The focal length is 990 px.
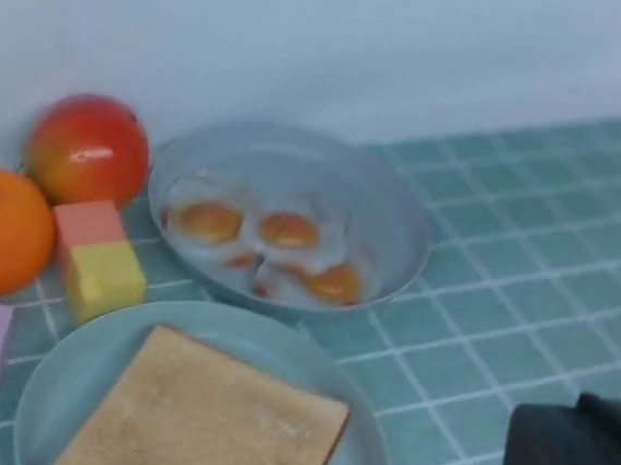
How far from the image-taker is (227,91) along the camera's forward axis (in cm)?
68.0

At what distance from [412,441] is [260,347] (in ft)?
0.322

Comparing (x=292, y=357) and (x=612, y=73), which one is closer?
(x=292, y=357)

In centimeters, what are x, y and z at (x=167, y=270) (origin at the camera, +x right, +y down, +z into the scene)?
(-8.6, 2.3, 59.2)

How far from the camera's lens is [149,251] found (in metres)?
0.602

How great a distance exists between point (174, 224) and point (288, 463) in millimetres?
195

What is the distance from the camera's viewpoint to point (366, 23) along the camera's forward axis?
0.697 metres

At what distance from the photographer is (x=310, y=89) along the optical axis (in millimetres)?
714

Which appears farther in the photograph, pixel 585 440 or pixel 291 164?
pixel 291 164

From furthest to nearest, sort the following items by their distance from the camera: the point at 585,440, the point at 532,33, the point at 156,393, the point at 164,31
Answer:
the point at 532,33, the point at 164,31, the point at 156,393, the point at 585,440

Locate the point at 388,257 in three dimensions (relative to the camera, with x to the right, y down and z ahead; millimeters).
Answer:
(50, 16, 653)

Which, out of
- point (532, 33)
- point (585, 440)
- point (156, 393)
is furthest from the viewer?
point (532, 33)

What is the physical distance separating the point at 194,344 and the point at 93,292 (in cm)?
6.3

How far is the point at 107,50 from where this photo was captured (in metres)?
0.611

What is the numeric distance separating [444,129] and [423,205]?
101 mm

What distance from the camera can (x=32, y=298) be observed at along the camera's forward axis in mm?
551

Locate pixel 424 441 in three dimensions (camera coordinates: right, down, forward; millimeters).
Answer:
(62, 116, 559)

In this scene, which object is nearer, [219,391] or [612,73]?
[219,391]

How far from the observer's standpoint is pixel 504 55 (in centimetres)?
78.6

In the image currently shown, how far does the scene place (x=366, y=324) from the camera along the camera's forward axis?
2.026ft

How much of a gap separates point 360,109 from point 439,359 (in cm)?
22.4

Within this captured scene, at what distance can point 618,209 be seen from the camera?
2.549 feet

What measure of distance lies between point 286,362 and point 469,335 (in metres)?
0.139
